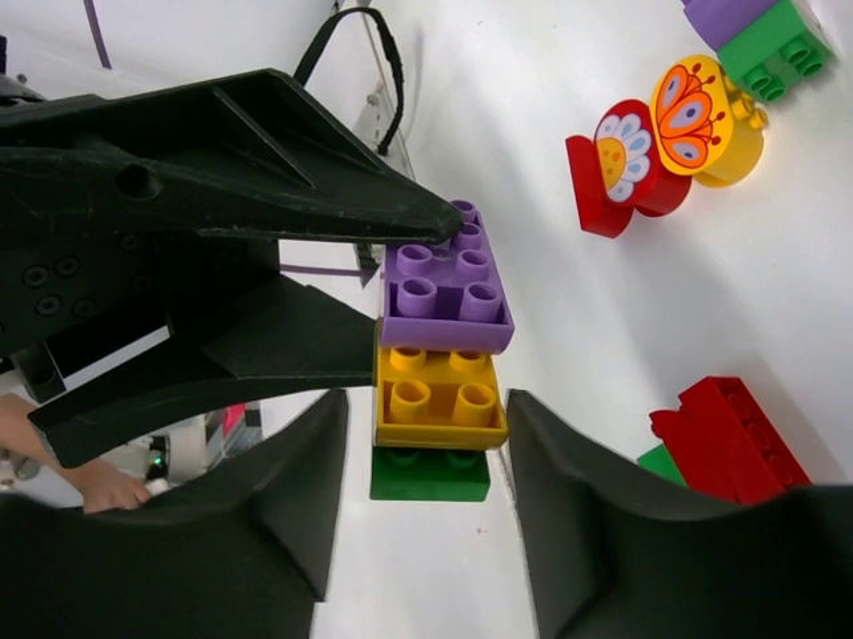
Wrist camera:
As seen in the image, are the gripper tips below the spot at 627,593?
No.
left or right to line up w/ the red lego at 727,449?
Looks like right.
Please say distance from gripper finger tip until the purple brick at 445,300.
My estimate: 3.2 centimetres.
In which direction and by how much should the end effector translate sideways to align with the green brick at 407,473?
Approximately 0.5 centimetres left.
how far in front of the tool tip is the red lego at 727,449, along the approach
The red lego at 727,449: 3.0 centimetres.
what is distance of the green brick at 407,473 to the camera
Around 13.5 centimetres.
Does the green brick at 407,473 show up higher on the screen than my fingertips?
No.
